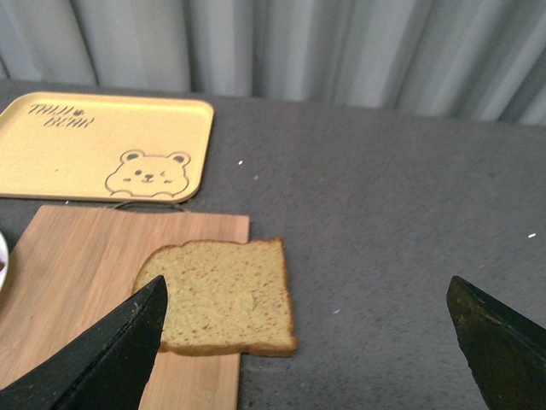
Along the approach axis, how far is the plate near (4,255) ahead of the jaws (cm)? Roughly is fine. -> 18 cm
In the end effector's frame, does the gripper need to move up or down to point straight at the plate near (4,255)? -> Down
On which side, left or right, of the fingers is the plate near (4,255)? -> Left
